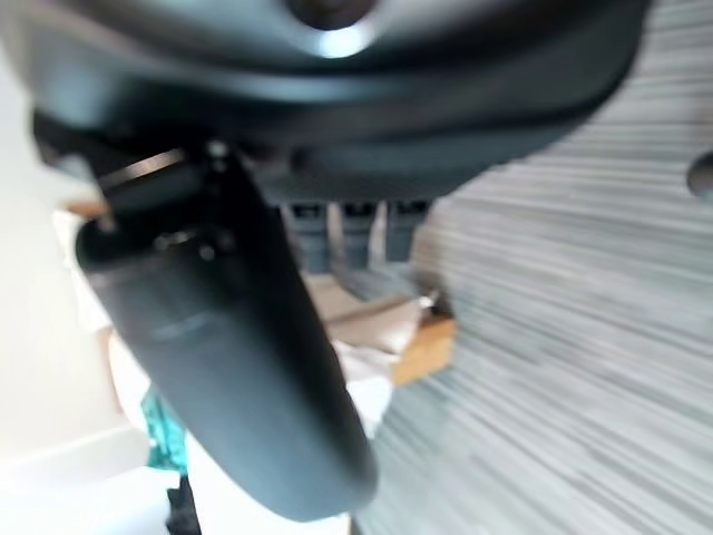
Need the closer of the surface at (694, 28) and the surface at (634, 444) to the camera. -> surface at (694, 28)
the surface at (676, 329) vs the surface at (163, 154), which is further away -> surface at (676, 329)
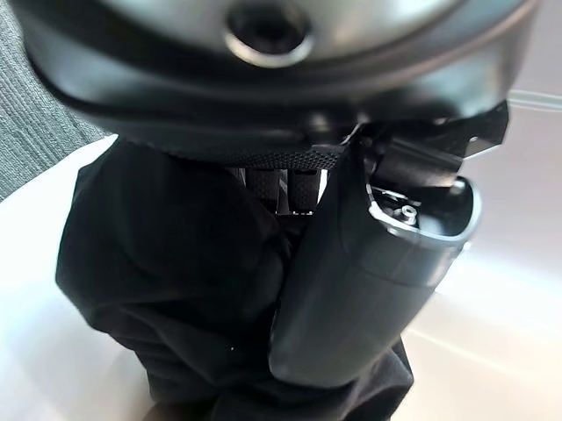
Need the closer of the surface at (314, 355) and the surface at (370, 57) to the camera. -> surface at (370, 57)
